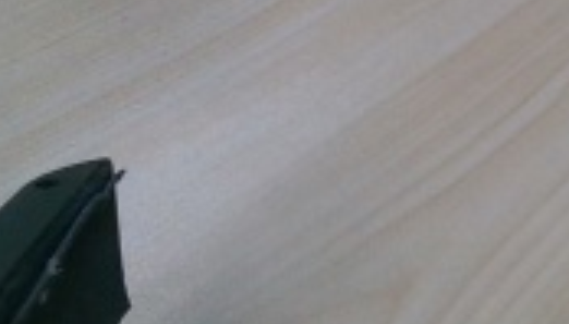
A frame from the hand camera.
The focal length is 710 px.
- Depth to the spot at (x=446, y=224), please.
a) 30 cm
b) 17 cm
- b
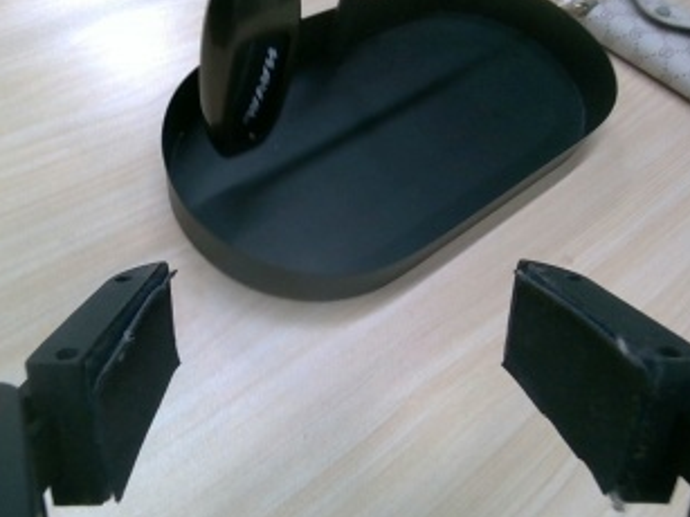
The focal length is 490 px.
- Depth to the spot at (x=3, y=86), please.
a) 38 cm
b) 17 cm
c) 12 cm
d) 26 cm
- d
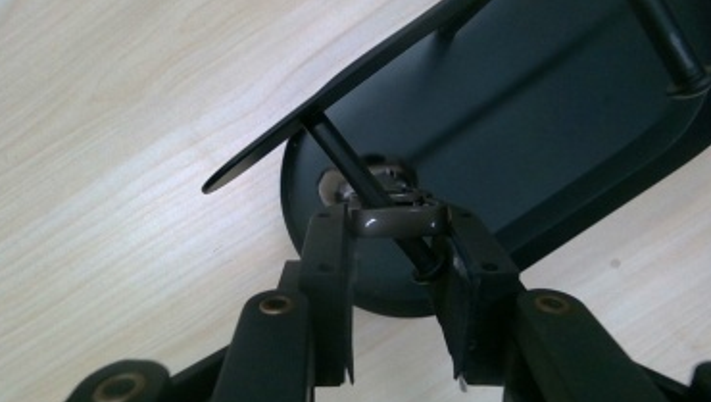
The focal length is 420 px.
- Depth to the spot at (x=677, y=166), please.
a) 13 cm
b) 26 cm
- b
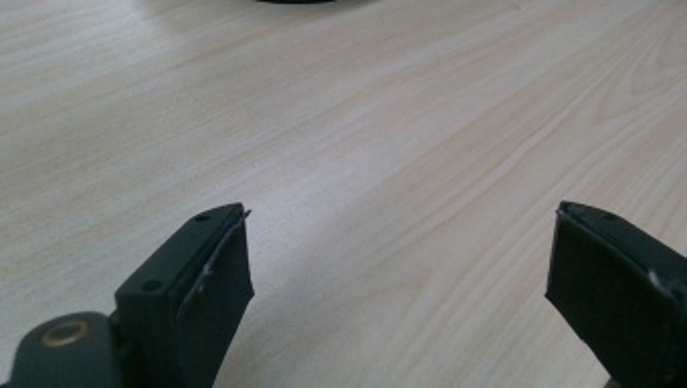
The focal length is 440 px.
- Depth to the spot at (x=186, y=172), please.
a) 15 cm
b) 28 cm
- a
